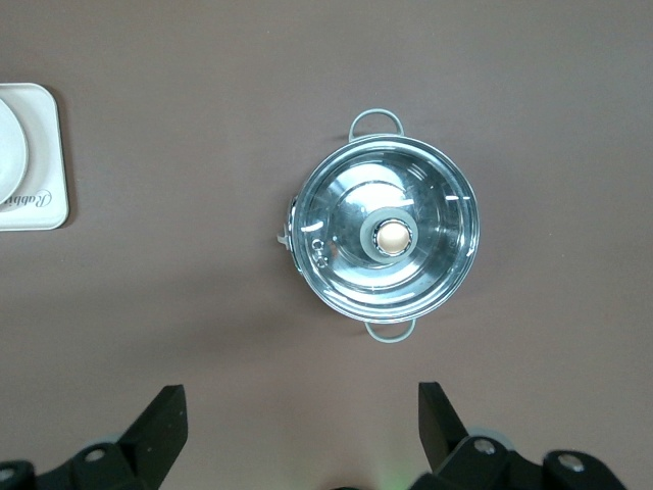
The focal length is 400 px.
how to center the jaws on the steel pot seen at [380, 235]? left or right, up or down, how much
72mm right / 38mm up

how far in front of the tool tip is the steel pot, along the approach
approximately 298mm

